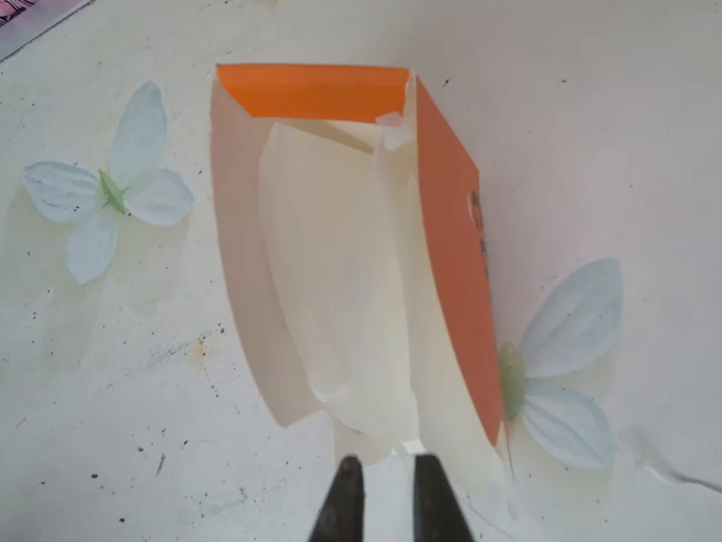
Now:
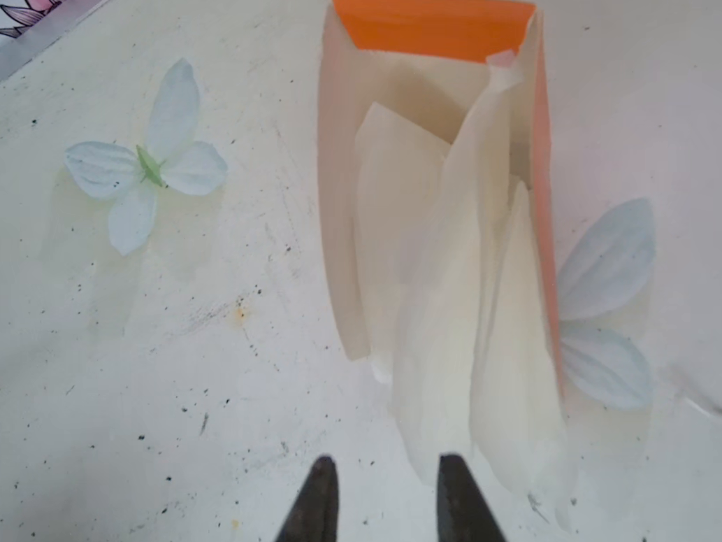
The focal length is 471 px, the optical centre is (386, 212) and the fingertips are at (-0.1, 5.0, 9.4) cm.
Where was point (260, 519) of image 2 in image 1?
out of view
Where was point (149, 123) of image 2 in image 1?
[114, 147]
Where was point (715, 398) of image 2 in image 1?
[673, 465]
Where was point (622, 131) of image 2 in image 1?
[594, 186]
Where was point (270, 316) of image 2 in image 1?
[233, 357]
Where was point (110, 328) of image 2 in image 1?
[66, 359]
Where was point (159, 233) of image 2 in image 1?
[119, 263]
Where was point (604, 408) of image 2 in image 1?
[565, 468]
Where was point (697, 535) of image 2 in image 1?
out of view
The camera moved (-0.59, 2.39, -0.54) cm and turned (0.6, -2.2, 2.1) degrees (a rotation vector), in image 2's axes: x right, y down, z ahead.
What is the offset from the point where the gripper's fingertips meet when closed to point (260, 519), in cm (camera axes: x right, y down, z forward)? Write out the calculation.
Match in image 1: out of view, so can't triangulate
Estimated depth ≈ 24.5 cm
Right of the camera ≈ -6.6 cm
Down from the camera ≈ 14.9 cm
Offset = (right, down, depth) - fingertips = (-6.6, 14.9, 24.5) - (-0.1, 5.0, 9.4) = (-6.5, 9.9, 15.1) cm
Would the fingertips close on that exact spot? no
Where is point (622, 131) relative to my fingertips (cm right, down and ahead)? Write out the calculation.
Match in image 1: (594, 186)
Lens distortion: small
Without the rotation = (594, 186) rotated by (-0.6, 2.2, -2.1) degrees = (615, 182)
Shift in y = 182 - 131 = 51 px
Pixels from centre = 182 - 212 = -30 px
Depth = (focal length · move down - pixels from centre · move ahead) / shift = (471 · 2.39 - (-30) · (-0.54)) / 51 = (1125.69 - 16.2) / 51 = 1109.49 / 51 = 21.8 cm
Right of the camera ≈ 11.0 cm
Down from the camera ≈ -3.5 cm
Offset = (right, down, depth) - fingertips = (11.0, -3.5, 21.8) - (-0.1, 5.0, 9.4) = (11.1, -8.5, 12.4) cm
Would the fingertips close on that exact spot? no
